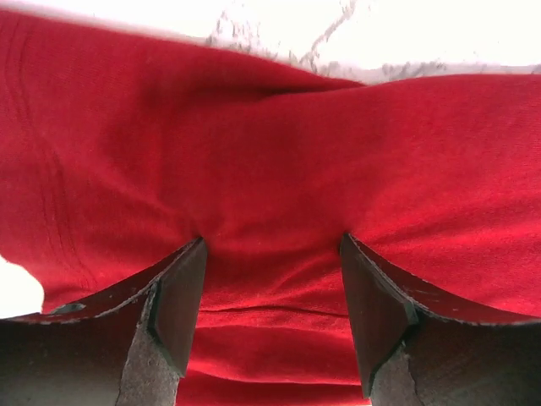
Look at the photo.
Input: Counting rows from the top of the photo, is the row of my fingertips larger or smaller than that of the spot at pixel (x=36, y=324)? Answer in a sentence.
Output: The row number is smaller for the fingertips.
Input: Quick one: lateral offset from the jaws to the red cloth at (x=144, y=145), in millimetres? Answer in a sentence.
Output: The left-right offset of the red cloth at (x=144, y=145) with respect to the end effector is 48 millimetres to the left.
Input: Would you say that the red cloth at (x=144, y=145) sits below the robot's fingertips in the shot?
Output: No.
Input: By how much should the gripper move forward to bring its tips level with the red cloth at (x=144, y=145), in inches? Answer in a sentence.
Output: The red cloth at (x=144, y=145) lies ahead of the gripper tips, along the gripper axis, by 0.6 inches.
